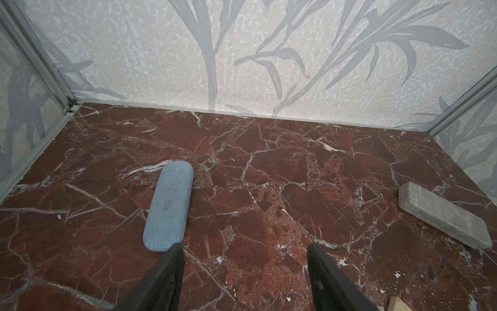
Operator: depth from camera for the grey-blue fabric case at (168, 212)
Robot: 29.2 cm.
Operator: The grey-blue fabric case at (168, 212): how wide?
Robot: It measures about 6.2 cm.
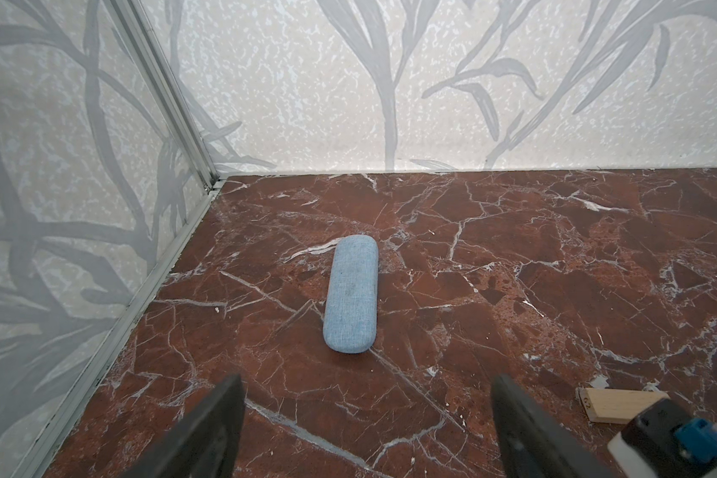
Operator: depth from camera for the grey-blue fabric case at (350, 314)
Robot: 32.6 cm.
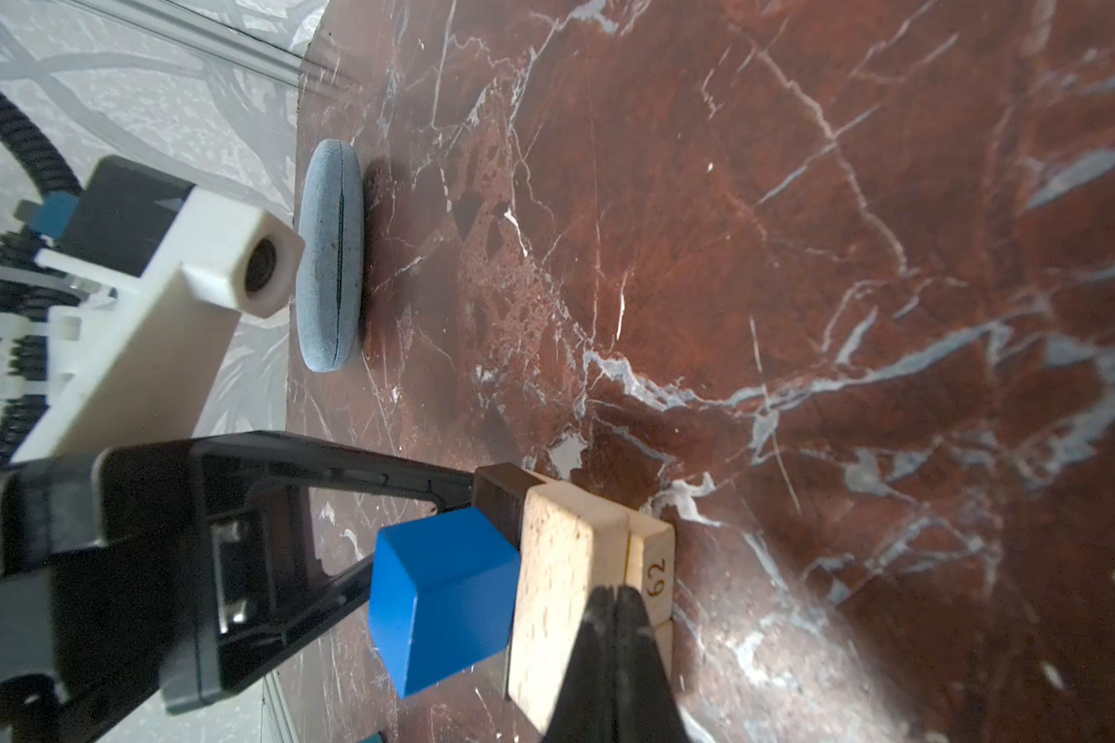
Operator: depth from camera for the blue cube at (444, 559)
Robot: 12.0 cm.
